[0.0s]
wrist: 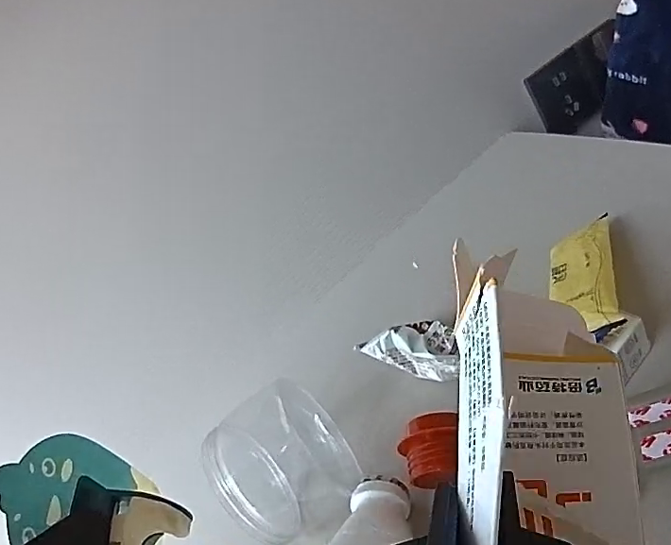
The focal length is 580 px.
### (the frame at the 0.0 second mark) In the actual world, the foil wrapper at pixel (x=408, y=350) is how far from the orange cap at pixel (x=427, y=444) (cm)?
8.7 cm

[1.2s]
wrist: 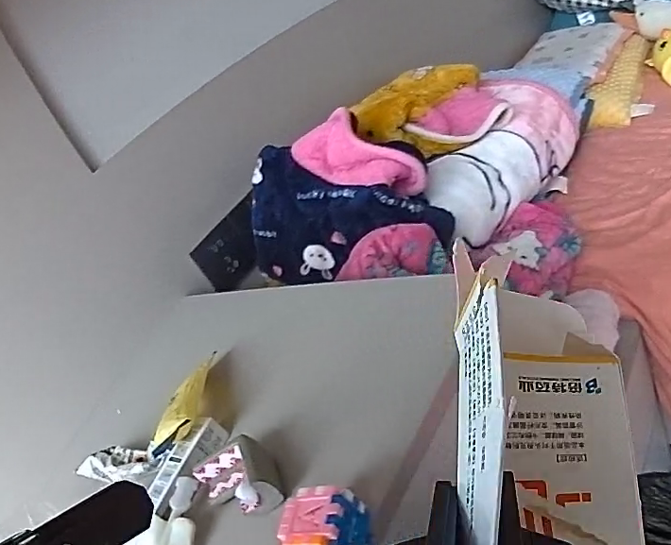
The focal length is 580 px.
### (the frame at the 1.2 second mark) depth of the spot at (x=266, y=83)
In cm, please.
Its depth is about 92.7 cm.

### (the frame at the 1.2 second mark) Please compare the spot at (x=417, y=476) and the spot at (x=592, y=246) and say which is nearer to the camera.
That's the spot at (x=417, y=476).

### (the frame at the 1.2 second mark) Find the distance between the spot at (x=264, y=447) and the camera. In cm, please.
It's about 44.2 cm away.

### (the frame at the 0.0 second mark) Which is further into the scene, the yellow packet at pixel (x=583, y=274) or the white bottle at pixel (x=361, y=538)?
The more distant is the yellow packet.

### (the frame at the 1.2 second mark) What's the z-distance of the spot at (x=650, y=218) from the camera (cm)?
The depth is 83.1 cm.

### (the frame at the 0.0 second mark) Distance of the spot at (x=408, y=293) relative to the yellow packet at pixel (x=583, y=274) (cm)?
roughly 18.3 cm

